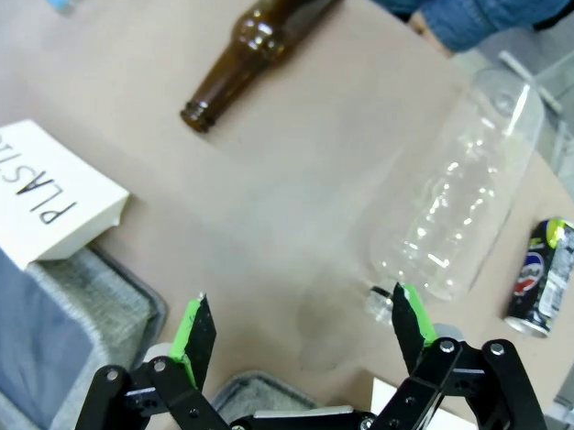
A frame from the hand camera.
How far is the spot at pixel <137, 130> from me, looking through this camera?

7.8 in.

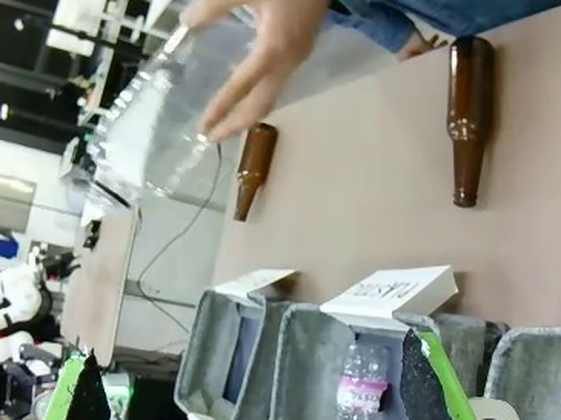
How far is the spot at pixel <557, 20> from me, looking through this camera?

19.1 in.

